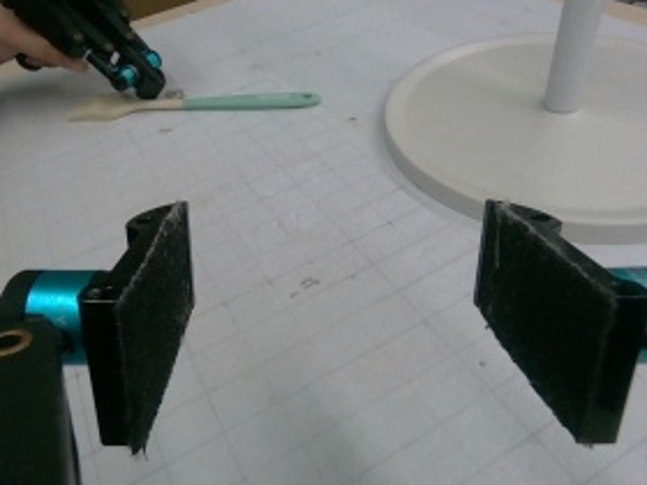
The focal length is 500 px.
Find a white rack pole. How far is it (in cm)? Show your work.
Position in the image: (574, 19)
Edges: (560, 21), (598, 30)
Apparent size = sqrt((598 - 560)^2 + (30 - 21)^2) = 39 px
Real size ≈ 2.0 cm
Depth = focal length * real size / apparent size = 500 * 2.0 / 39 = 25.6 cm
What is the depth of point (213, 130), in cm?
35.9
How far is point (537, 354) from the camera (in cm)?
8.5
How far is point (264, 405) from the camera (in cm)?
19.8
